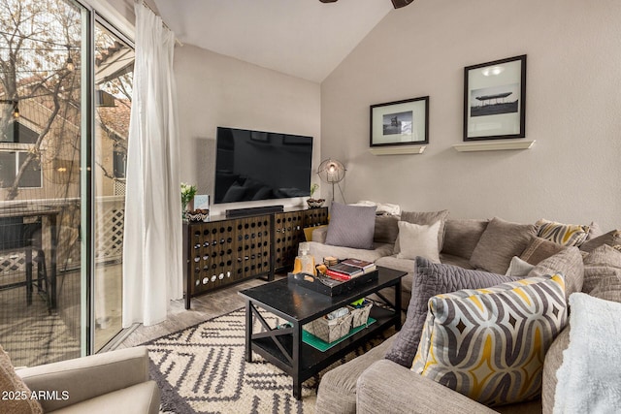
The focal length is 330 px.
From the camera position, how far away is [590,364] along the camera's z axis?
2.26 feet

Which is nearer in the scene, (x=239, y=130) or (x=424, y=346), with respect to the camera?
(x=424, y=346)

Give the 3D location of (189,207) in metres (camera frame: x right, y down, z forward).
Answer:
(-1.15, 0.01, 3.13)

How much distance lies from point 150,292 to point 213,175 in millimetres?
1407

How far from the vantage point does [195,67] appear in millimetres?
3375

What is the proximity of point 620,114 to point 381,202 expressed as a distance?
7.53ft

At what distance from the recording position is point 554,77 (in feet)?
9.64

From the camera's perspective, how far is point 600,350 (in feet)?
2.29

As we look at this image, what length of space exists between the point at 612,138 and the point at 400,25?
242 cm

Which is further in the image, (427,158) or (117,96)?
(427,158)

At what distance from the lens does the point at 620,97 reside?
2650 mm

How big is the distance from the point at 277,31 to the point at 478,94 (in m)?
2.23

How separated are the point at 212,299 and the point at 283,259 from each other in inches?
38.3

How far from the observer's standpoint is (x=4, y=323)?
149 cm

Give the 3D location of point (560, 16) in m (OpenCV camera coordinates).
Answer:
(2.21, -1.68, 2.90)

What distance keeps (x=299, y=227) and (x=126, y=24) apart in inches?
100

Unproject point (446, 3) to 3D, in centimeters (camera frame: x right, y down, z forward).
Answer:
(146, -218, 351)

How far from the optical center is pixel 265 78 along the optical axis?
4.07 metres

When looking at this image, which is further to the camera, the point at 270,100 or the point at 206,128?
the point at 270,100

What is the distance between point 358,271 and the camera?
221 cm

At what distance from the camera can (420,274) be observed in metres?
1.13

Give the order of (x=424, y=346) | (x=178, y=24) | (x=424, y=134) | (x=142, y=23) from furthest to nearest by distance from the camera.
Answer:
(x=424, y=134)
(x=178, y=24)
(x=142, y=23)
(x=424, y=346)

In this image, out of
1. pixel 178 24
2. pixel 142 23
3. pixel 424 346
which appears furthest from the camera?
pixel 178 24
